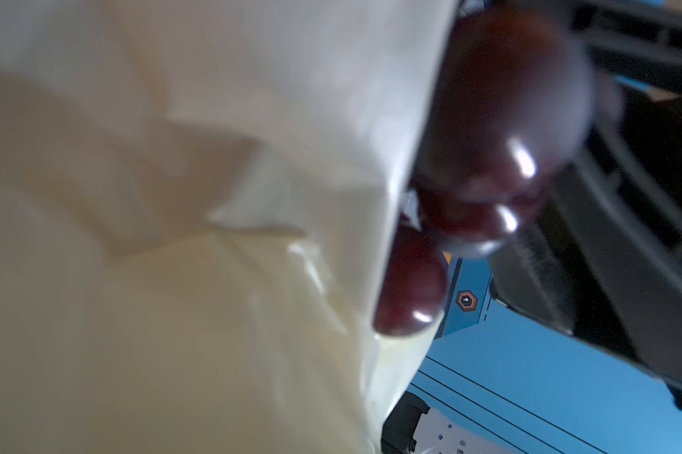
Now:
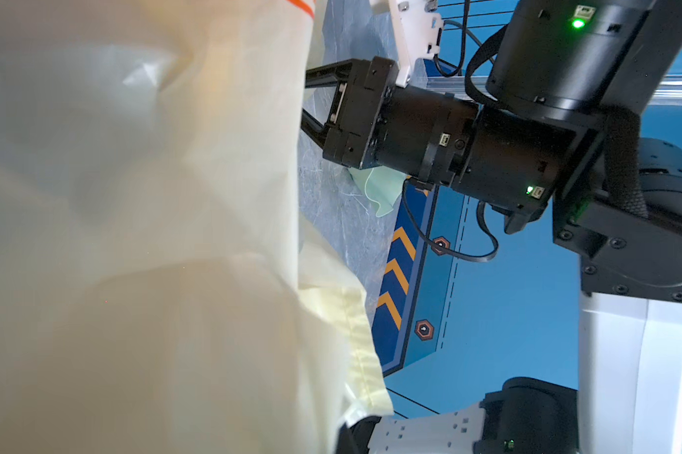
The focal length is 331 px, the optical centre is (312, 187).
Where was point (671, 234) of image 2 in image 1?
moved
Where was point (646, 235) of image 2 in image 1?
moved
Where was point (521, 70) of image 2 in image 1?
moved
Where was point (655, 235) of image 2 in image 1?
moved
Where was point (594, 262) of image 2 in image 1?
moved
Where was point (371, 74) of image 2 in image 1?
moved
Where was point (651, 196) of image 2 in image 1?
moved
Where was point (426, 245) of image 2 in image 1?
hidden
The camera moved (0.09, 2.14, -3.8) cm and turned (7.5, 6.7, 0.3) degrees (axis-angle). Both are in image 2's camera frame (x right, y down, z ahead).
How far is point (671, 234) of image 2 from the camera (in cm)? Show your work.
Match in image 1: it moved, so can't triangulate
Depth by eye ≈ 16.3 cm
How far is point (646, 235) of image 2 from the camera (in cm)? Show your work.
Match in image 1: it moved, so can't triangulate
Depth by eye ≈ 16.7 cm
